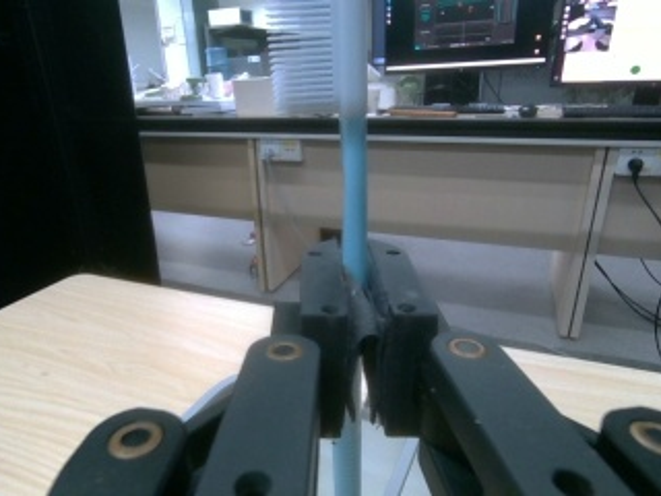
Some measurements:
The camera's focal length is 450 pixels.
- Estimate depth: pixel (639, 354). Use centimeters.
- 155.3 centimeters
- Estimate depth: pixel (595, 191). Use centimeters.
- 141.6 centimeters
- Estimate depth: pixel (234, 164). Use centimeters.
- 181.2 centimeters
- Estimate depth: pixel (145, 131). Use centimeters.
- 137.7 centimeters
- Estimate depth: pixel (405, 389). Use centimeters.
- 8.0 centimeters
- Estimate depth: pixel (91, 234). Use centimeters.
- 150.7 centimeters
